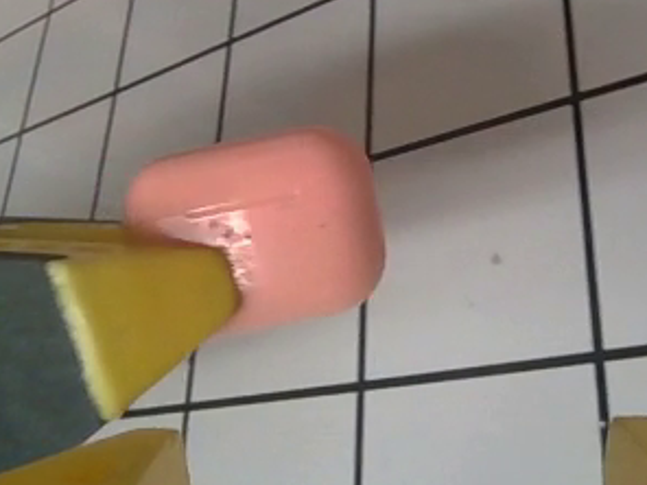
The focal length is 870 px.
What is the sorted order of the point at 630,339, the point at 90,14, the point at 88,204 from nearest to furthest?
the point at 630,339 < the point at 88,204 < the point at 90,14

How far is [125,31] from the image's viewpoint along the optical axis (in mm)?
558

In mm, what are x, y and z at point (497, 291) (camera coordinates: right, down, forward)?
(65, 18, 323)

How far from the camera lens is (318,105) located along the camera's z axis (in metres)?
0.418

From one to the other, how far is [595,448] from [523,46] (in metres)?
0.162

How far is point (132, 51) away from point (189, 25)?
53 millimetres

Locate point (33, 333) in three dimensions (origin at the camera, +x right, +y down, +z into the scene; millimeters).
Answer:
(-58, 18, 181)

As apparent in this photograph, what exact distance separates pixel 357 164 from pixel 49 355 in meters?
0.076

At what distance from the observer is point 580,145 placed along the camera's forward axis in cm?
31.8

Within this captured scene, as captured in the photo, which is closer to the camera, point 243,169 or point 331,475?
point 243,169

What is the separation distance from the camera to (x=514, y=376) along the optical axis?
0.309 meters

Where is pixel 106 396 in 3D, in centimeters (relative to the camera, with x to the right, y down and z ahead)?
(-4.4, 3.1, 18.1)

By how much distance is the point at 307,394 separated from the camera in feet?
1.208

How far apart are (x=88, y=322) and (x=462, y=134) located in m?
0.215

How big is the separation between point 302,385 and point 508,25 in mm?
175

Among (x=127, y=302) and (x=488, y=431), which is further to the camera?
(x=488, y=431)

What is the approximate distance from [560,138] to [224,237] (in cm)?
17.6

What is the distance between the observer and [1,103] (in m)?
0.635

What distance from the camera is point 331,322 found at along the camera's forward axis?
372 millimetres

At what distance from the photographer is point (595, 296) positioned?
0.298 meters

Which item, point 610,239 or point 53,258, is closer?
point 53,258

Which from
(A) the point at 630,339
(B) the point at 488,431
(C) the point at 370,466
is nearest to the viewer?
(A) the point at 630,339

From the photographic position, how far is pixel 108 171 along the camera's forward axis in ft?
1.697
